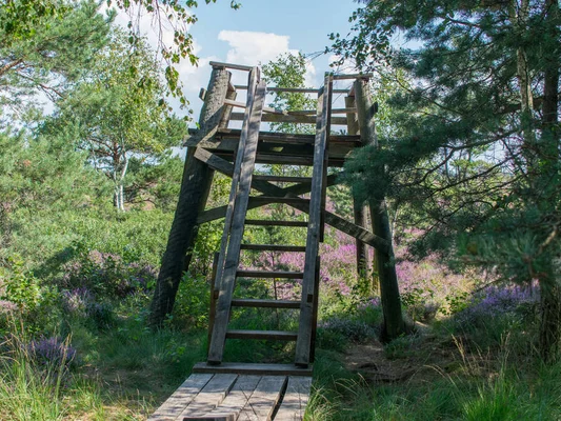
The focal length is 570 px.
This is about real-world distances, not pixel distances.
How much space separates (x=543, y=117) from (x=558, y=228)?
2.80m

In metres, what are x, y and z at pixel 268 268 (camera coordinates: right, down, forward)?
(-0.18, 0.93, 9.07)

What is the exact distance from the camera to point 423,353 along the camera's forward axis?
20.7 ft

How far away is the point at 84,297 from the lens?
778 centimetres

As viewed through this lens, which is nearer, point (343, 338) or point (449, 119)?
point (449, 119)

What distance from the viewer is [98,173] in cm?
1255

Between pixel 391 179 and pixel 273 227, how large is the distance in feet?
14.9

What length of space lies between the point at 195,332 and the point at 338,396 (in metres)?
2.63

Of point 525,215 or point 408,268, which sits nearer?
point 525,215

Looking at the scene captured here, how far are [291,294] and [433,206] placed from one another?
429 centimetres

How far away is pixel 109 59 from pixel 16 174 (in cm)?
1699

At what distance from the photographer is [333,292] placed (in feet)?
30.7

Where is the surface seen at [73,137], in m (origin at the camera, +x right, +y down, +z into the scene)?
(-5.05, -1.78, 13.91)

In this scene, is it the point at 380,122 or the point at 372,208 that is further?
the point at 380,122

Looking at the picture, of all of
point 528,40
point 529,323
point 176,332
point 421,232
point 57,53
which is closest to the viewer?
point 528,40

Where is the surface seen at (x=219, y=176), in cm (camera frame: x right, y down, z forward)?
(-120, -67, 1124)

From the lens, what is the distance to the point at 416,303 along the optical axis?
8.55 metres

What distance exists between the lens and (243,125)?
257 inches

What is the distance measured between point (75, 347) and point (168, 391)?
120cm

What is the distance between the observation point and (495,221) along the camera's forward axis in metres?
2.49

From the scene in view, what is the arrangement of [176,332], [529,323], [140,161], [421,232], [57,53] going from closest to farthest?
[529,323] → [176,332] → [57,53] → [421,232] → [140,161]

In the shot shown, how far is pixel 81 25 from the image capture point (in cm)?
1070

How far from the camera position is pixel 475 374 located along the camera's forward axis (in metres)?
4.78
